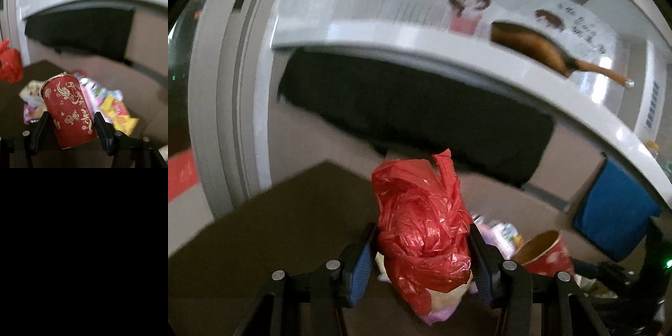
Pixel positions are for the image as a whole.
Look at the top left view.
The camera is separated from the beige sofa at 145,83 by 213 millimetres.
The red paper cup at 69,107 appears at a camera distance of 110 millimetres.
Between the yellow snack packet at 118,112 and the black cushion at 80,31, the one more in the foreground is the yellow snack packet.
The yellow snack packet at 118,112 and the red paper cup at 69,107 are 169 millimetres apart.
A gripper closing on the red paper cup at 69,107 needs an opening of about 44 millimetres.
